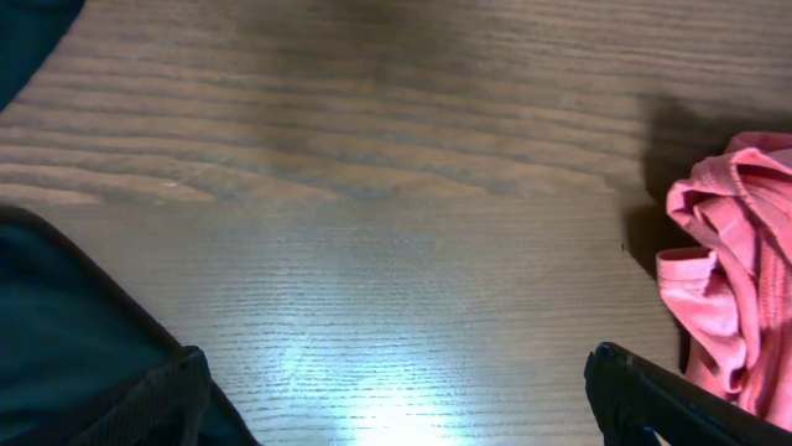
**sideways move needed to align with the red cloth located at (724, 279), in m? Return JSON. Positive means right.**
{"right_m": 0.186}

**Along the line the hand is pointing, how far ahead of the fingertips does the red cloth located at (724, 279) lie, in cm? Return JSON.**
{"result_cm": 11.9}

